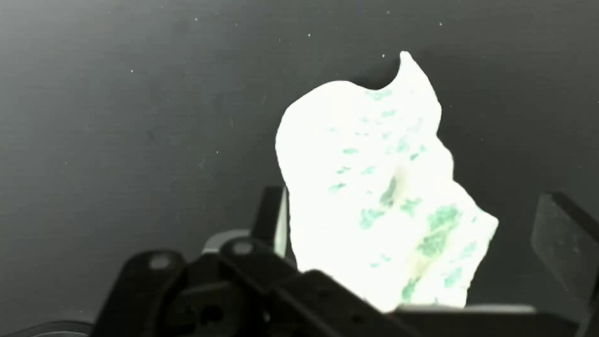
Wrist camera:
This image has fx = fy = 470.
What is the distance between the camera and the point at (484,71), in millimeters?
About 335mm.
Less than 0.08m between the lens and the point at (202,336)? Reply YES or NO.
NO.
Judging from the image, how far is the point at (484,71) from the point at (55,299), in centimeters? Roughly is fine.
Best guess: 43cm.
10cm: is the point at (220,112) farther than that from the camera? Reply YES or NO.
YES.
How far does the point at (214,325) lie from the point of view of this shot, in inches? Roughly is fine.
Depth: 5in.
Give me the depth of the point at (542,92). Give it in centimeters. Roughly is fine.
34cm or so.
